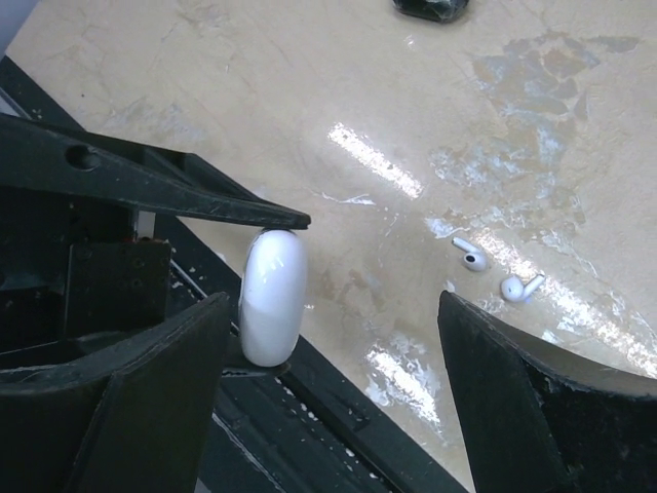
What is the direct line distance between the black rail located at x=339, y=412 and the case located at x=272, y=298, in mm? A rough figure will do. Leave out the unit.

210

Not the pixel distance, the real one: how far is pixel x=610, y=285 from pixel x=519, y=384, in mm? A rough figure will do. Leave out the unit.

252

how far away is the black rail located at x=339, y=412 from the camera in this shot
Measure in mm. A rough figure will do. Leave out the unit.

324

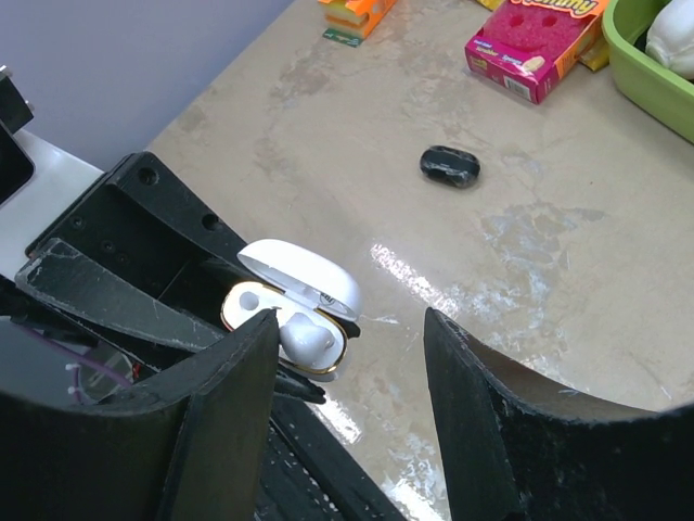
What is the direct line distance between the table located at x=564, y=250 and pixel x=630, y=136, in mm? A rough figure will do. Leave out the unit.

145

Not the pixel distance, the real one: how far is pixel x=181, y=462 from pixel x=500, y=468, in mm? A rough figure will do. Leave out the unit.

51

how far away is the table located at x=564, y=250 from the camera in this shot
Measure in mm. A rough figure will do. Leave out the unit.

412

